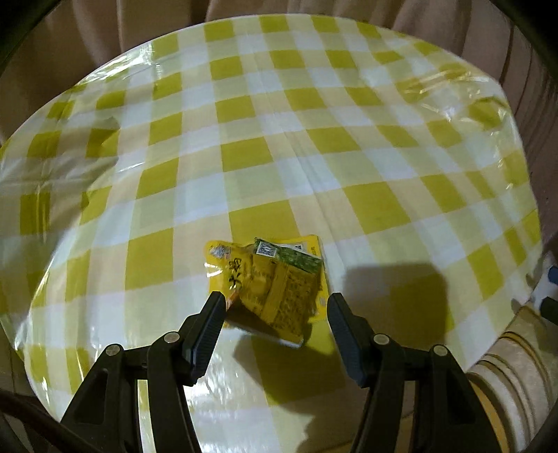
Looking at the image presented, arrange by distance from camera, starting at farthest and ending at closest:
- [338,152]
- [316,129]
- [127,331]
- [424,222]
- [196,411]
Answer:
[316,129] > [338,152] > [424,222] > [127,331] > [196,411]

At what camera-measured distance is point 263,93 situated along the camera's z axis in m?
0.286

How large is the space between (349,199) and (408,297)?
0.105m

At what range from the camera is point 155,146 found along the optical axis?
25.8 cm

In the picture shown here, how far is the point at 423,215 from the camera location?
0.183m

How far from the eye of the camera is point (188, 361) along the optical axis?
64mm

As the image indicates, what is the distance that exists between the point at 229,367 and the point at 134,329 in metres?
0.089

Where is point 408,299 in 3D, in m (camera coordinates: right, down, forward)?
(0.108, 0.048, 0.145)

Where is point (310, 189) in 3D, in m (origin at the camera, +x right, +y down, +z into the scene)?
(0.035, -0.050, 0.202)

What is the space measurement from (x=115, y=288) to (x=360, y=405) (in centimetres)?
23.0

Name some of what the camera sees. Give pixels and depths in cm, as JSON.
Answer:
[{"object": "yellow-and-white checked tablecloth", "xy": [279, 146], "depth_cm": 23.8}]

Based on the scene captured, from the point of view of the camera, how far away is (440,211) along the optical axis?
0.185 meters

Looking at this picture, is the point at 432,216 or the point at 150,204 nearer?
the point at 432,216

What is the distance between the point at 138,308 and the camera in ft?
0.501

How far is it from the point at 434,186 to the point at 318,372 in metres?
0.238

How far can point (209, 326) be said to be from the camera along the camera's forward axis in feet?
0.272

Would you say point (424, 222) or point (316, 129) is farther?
point (316, 129)

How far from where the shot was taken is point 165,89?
278 millimetres
